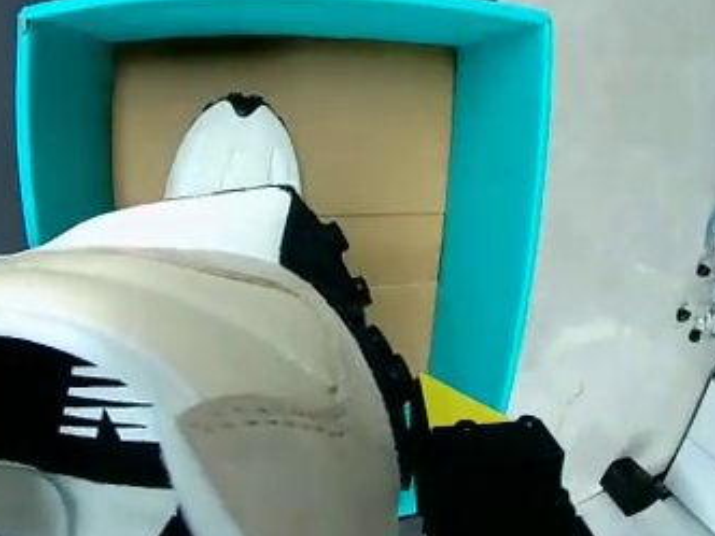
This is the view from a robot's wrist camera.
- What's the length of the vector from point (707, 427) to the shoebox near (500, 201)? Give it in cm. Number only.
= 273.6
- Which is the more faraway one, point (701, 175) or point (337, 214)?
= point (701, 175)
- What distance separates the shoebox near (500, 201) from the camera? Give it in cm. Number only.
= 29.2
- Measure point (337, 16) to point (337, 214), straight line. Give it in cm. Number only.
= 16.7
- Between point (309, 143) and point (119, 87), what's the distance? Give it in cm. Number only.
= 16.0
